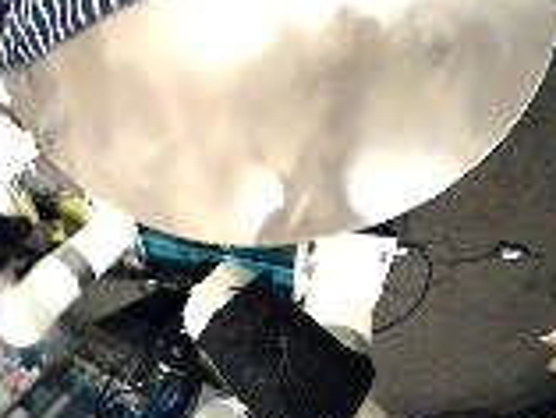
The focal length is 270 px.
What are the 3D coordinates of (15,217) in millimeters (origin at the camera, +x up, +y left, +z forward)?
(-98, 1447, 1040)

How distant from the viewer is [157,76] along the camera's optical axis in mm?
258

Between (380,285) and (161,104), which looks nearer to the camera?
(161,104)

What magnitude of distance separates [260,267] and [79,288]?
33.0cm

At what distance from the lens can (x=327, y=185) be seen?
28.9cm

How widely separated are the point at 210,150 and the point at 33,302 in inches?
14.57

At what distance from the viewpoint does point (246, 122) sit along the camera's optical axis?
0.269m

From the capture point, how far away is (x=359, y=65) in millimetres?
218

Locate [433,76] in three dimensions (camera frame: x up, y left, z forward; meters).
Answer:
(0.107, -0.142, 0.208)

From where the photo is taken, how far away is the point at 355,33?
0.669 feet

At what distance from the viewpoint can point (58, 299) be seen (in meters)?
0.337

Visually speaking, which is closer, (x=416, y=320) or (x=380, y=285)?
(x=380, y=285)

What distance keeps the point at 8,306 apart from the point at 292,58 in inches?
19.97

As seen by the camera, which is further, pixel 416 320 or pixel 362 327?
pixel 416 320

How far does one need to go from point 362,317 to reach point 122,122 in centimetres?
40.5

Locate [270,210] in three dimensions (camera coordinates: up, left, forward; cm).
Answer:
(-0.2, 0.8, 32.3)

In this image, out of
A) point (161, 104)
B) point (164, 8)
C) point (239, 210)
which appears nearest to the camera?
point (164, 8)

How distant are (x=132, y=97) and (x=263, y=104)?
0.554 ft

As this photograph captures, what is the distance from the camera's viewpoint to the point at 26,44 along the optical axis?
0.232m

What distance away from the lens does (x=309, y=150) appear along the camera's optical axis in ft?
0.893

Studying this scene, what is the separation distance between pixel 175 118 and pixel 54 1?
246 millimetres

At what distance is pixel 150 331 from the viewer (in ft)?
1.411

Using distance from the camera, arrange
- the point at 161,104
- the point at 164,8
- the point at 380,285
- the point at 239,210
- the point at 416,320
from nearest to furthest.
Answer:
the point at 164,8 → the point at 161,104 → the point at 239,210 → the point at 380,285 → the point at 416,320
